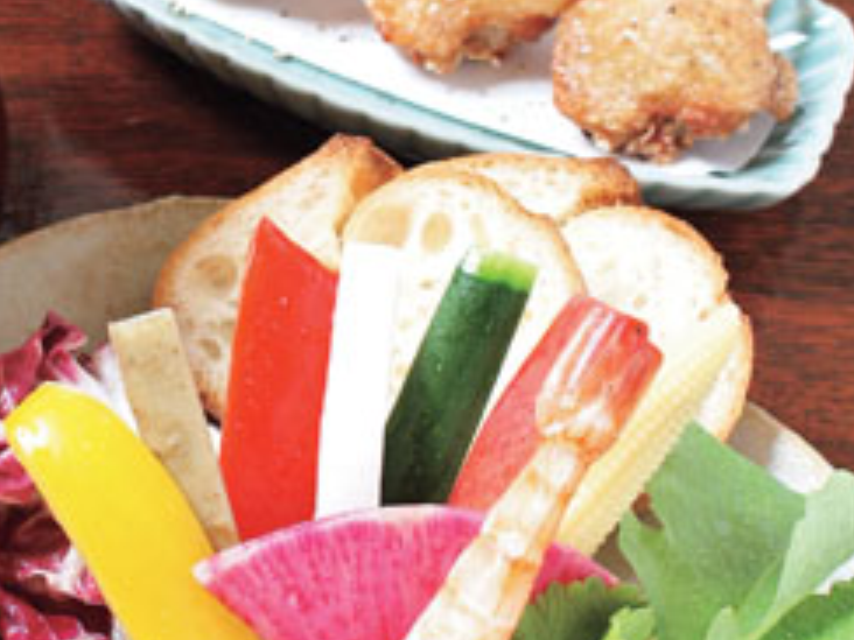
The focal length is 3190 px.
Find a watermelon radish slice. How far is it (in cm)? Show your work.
Location: (355, 585)
Edges: (229, 606), (603, 568)
Size in pixels = √((603 - 229)² + (606 - 568)²) = 376 px
Physical size ≈ 6.2 cm
Depth = focal length × physical size / size in pixels = 3190 × 6.2 / 376 = 52.6 cm
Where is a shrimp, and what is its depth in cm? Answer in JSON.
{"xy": [477, 606], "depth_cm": 49.6}
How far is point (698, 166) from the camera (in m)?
0.659
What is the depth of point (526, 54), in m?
0.694
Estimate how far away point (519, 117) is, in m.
0.676
